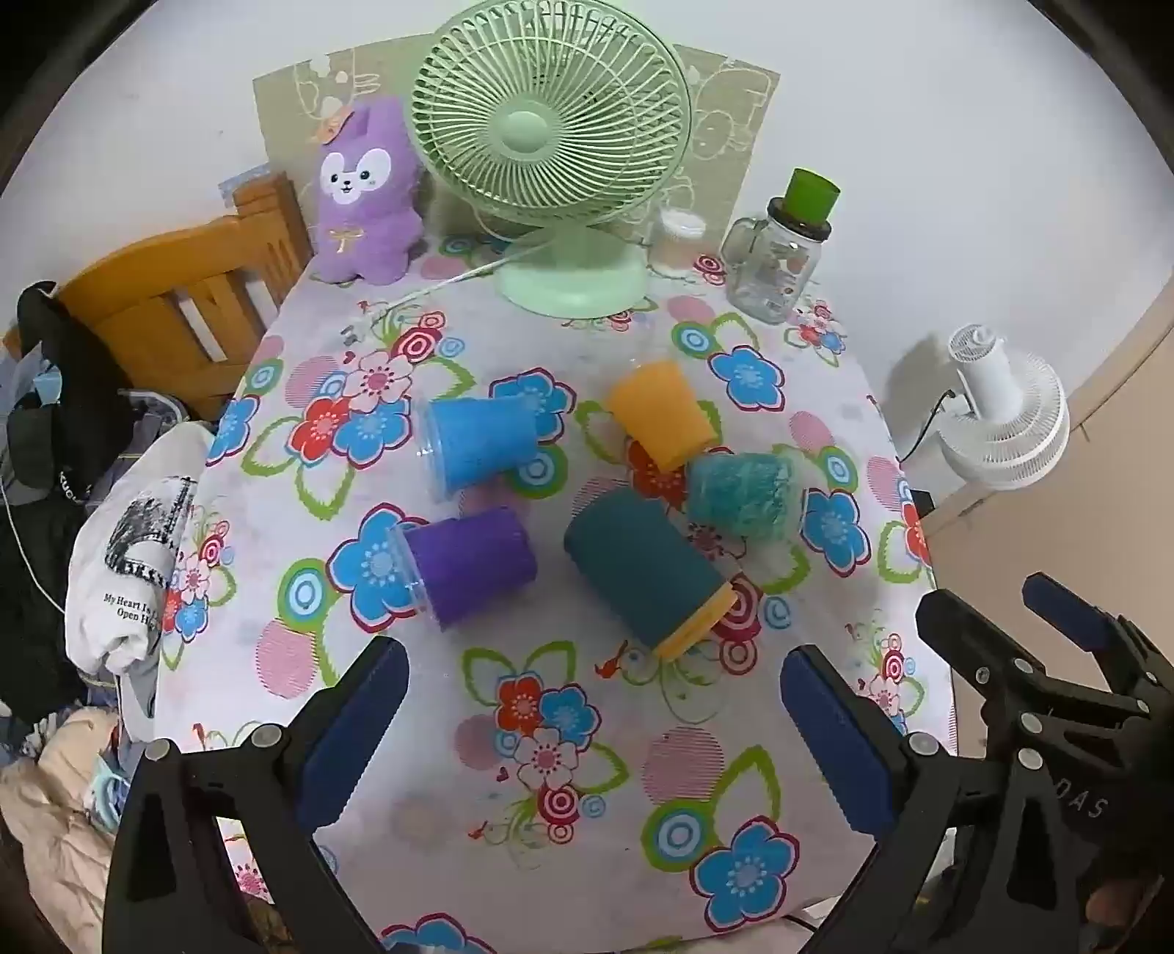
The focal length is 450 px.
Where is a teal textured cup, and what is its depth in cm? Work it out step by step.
Pixel: (742, 496)
Edge pixels: (741, 537), (742, 452)
Size in pixels = sqrt((742 - 741)^2 + (537 - 452)^2) = 85 px
True size: about 6.1 cm
Distance = focal length * true size / size in pixels = 450 * 6.1 / 85 = 32.3 cm
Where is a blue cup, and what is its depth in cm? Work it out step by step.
Pixel: (481, 445)
Edge pixels: (475, 398), (490, 478)
Size in pixels = sqrt((490 - 475)^2 + (478 - 398)^2) = 81 px
True size: about 5.7 cm
Distance = focal length * true size / size in pixels = 450 * 5.7 / 81 = 31.7 cm
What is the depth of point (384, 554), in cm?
30.8
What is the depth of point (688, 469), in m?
0.317
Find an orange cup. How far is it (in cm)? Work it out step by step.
Pixel: (661, 415)
Edge pixels: (632, 371), (690, 459)
Size in pixels = sqrt((690 - 632)^2 + (459 - 371)^2) = 105 px
True size: about 7.9 cm
Distance = focal length * true size / size in pixels = 450 * 7.9 / 105 = 33.9 cm
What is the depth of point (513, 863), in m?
0.226
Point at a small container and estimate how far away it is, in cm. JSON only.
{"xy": [679, 239], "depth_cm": 44.1}
